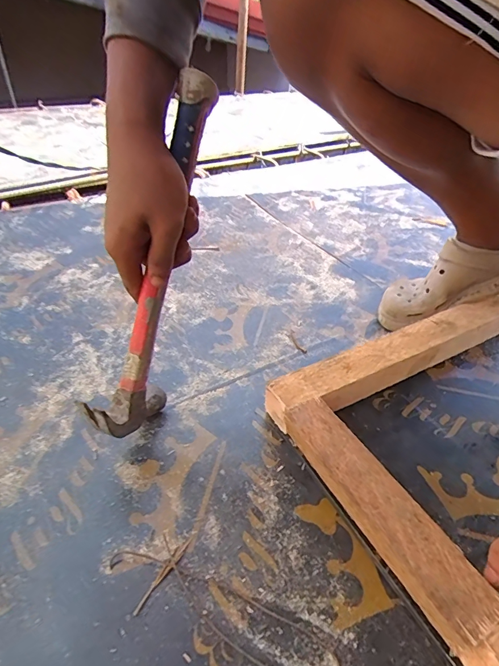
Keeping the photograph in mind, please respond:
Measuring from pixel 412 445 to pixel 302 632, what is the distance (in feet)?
0.679

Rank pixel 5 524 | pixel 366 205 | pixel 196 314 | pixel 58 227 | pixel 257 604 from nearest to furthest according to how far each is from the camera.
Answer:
1. pixel 257 604
2. pixel 5 524
3. pixel 196 314
4. pixel 58 227
5. pixel 366 205

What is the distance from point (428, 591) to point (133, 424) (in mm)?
277

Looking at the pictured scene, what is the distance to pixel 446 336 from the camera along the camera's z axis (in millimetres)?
485

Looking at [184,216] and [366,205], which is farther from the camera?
[366,205]

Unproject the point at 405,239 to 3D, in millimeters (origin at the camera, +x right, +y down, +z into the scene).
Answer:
(317, -189, 795)

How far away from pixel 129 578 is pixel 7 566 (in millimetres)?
101

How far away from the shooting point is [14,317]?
1.820 feet

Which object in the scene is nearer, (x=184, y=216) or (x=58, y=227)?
(x=184, y=216)

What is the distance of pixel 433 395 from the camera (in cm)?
46.9

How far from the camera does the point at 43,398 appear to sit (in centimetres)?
45.3

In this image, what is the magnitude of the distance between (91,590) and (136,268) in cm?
26.0

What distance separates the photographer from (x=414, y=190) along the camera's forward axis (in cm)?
97.9

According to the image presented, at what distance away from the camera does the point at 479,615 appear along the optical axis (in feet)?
0.856

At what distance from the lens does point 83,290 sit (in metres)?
0.621

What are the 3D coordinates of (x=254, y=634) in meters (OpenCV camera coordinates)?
(0.004, 0.224, 0.291)

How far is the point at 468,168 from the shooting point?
0.411 metres

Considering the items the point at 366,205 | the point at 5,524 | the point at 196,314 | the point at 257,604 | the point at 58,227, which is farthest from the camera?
the point at 366,205

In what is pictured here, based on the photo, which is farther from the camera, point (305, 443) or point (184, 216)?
point (305, 443)

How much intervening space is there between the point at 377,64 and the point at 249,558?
0.395m

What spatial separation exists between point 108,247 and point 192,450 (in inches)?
8.65

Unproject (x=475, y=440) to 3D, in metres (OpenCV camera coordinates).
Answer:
(0.243, 0.115, 0.420)

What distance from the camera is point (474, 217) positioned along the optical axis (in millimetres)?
478
